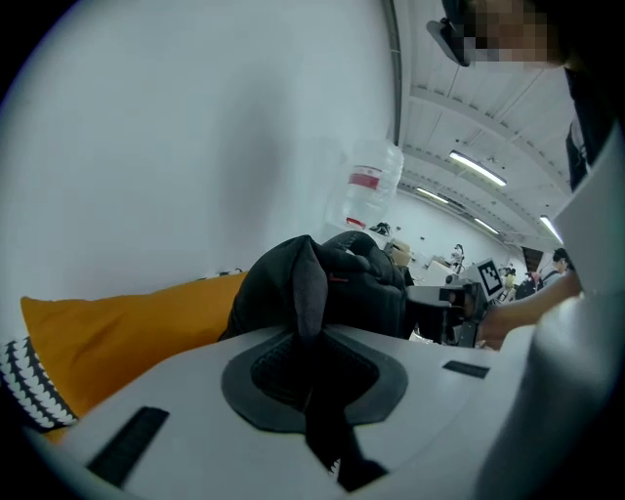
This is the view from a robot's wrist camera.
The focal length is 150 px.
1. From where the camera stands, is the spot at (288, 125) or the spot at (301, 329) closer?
the spot at (301, 329)
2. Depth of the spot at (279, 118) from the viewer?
32.9 cm
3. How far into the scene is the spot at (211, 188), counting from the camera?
27.7 cm
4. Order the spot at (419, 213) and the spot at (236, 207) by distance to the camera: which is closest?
the spot at (236, 207)
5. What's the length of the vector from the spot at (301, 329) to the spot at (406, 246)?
422.3 cm
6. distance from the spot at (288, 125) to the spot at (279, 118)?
4.4 cm
